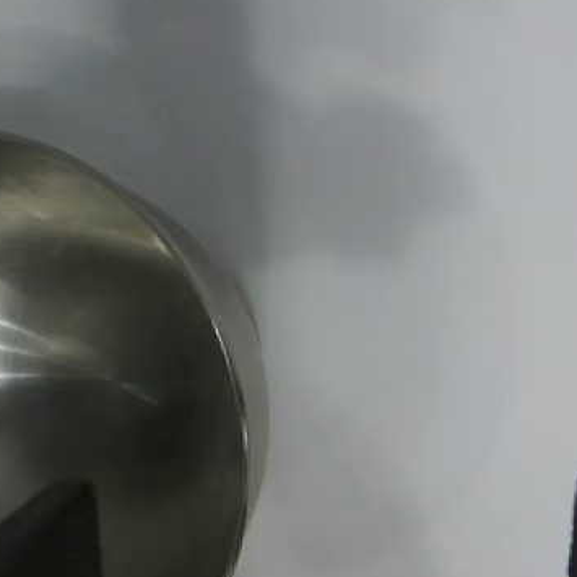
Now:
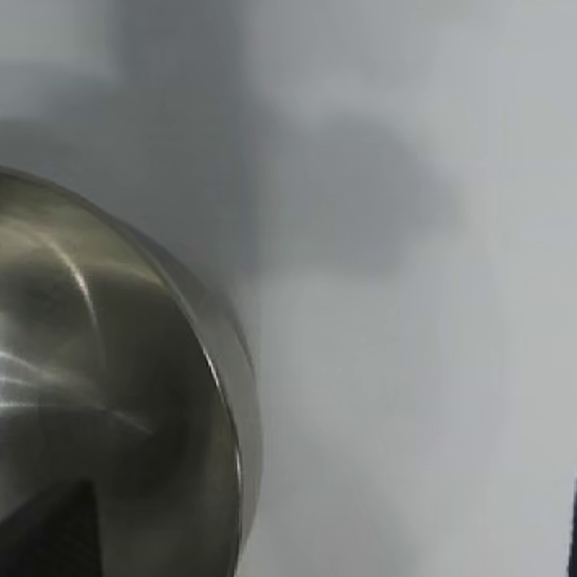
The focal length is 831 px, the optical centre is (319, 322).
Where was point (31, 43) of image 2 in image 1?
[35, 8]
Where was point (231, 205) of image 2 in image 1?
[239, 175]
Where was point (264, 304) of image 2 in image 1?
[271, 276]
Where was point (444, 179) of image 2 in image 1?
[455, 149]
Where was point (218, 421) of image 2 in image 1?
[225, 393]
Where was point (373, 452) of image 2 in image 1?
[380, 425]
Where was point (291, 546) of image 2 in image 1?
[298, 518]
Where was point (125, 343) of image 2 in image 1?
[132, 315]
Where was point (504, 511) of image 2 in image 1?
[512, 484]
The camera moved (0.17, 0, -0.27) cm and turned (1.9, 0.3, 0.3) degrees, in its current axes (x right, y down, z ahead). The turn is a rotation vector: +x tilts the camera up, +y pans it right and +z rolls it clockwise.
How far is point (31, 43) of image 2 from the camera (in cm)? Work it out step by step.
Match in image 1: (35, 8)
Lens distortion: small
Without the rotation = (35, 8) rotated by (-1.9, -0.3, -0.3) degrees = (32, 40)
Shift in y = 40 - 43 = -3 px, too small to triangulate
Estimated depth ≈ 36.1 cm
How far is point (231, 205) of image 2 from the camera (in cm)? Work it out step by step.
Match in image 1: (239, 175)
Lens distortion: small
Without the rotation = (239, 175) rotated by (-1.9, -0.3, -0.3) degrees = (234, 204)
Shift in x = 234 - 231 = 3 px, too small to triangulate
Estimated depth ≈ 34.1 cm
